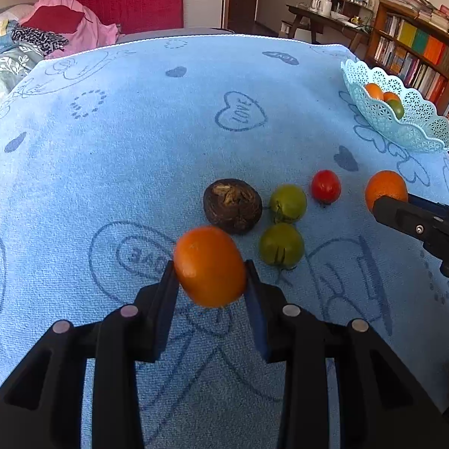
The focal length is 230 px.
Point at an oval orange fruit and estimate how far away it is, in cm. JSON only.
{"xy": [209, 264], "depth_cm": 9.7}
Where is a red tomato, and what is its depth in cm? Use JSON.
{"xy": [324, 184], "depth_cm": 16.8}
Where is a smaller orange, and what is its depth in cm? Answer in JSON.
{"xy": [383, 184], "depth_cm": 12.7}
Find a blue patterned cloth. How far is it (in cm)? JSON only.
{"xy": [73, 201], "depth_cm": 16.4}
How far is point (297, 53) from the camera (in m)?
0.38
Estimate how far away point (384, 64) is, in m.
1.13
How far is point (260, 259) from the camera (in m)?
0.15
